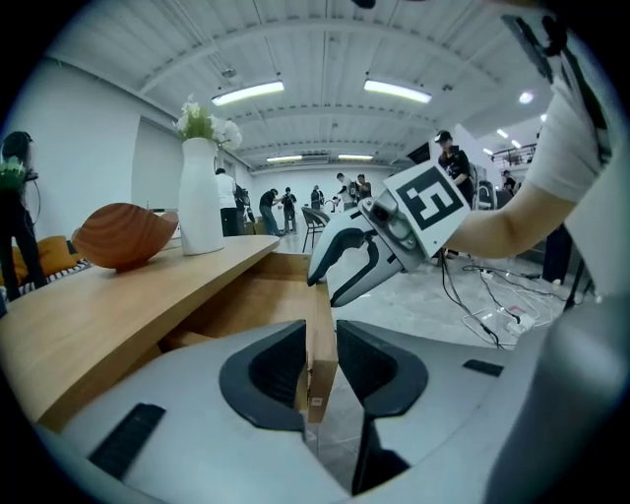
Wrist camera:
- depth order pixel x=226, y=166 vs pixel x=271, y=276 - farther: Pixel x=226, y=166
- distance pixel x=227, y=282 to pixel x=218, y=224: 18.5 cm
- pixel x=218, y=224 camera depth: 27.5 cm
